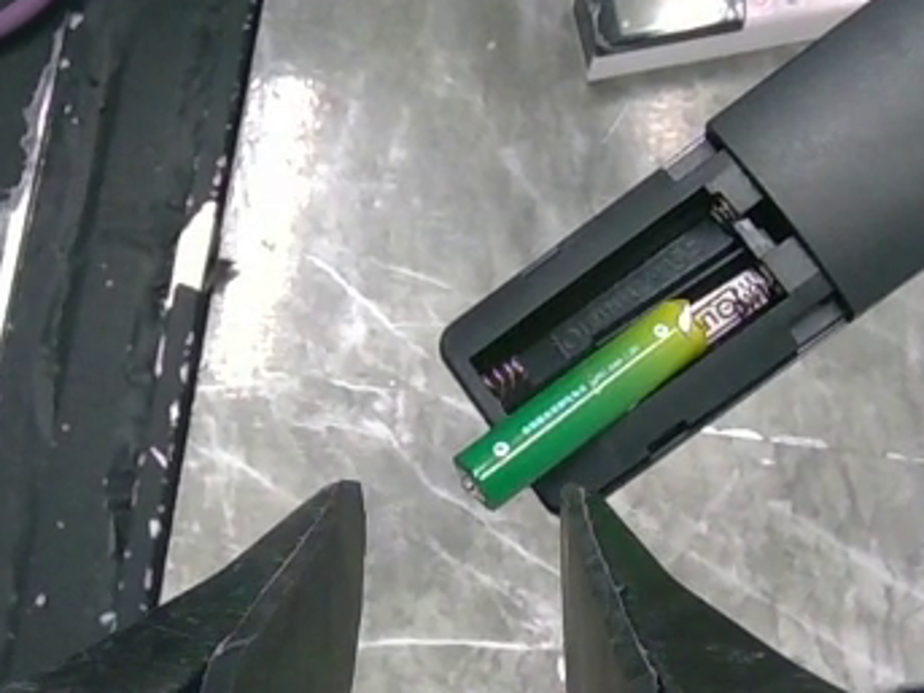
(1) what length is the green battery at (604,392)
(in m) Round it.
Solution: I make the green battery at (604,392) about 0.06 m.
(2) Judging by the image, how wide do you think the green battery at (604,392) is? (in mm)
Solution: I'd estimate 10 mm.
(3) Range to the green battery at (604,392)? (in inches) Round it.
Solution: About 6 in.
